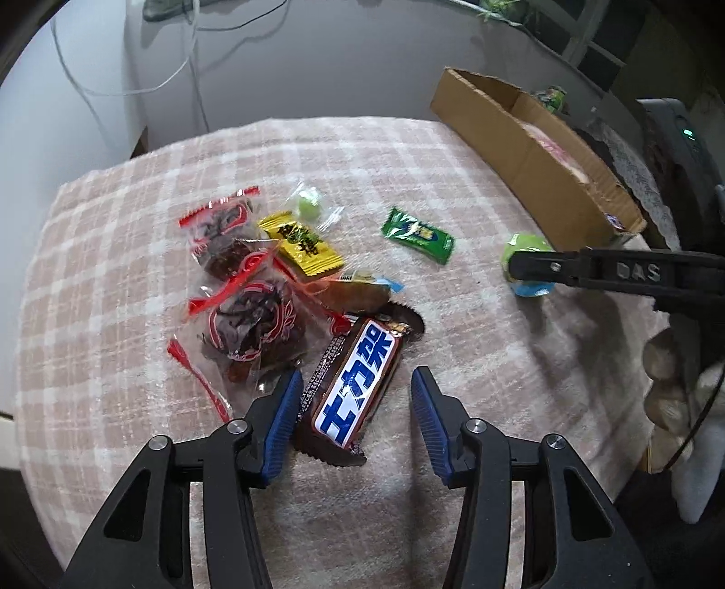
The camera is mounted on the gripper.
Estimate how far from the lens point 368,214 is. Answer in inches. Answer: 6.8 in
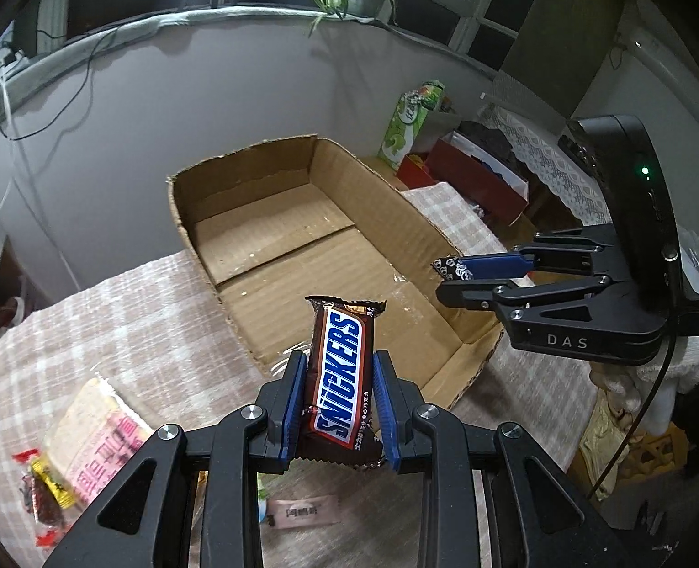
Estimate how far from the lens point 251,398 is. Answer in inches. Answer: 7.0 in
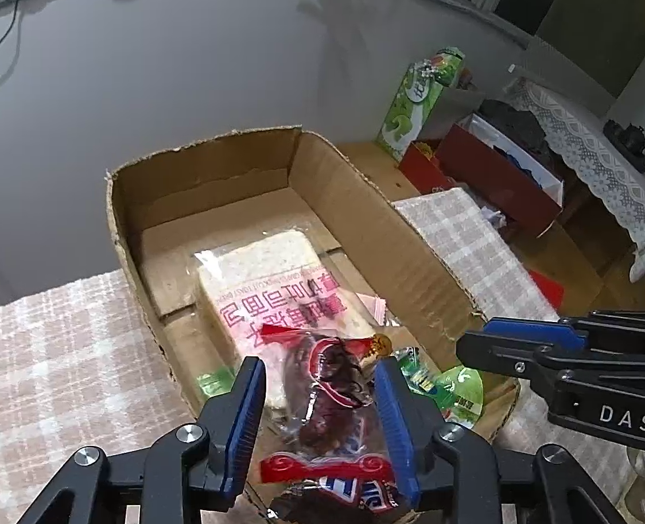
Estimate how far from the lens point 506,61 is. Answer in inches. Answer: 33.2 in
